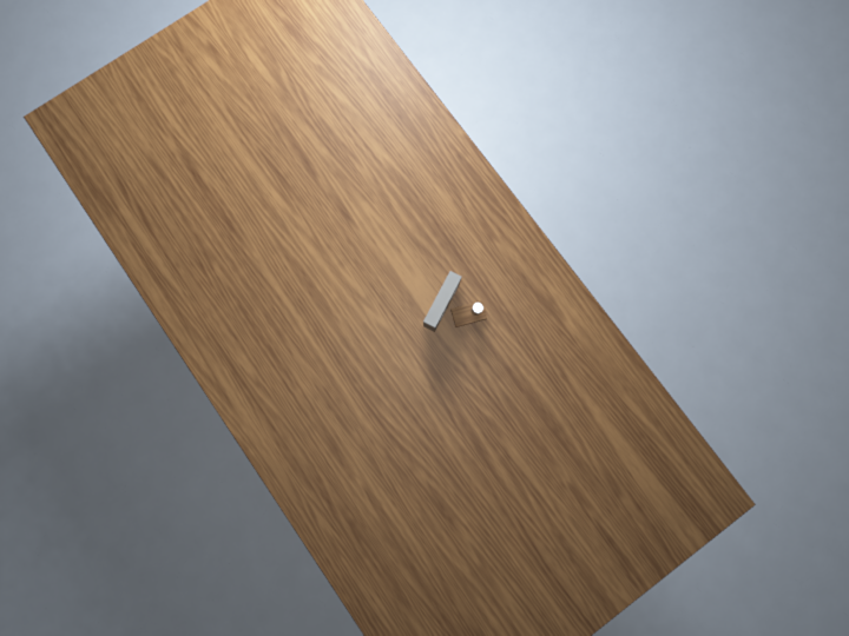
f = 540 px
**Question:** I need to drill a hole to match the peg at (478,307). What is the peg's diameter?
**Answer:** About 0.7 in.

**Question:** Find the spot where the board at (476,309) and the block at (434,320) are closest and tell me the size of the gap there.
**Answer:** About 0.3 in.

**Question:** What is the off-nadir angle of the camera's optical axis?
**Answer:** About 8°.

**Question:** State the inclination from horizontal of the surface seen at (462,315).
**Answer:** About 0°.

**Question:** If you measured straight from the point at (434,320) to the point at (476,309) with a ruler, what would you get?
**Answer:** About 3.4 in.

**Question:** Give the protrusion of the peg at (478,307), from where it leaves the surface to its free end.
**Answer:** About 1.7 in.

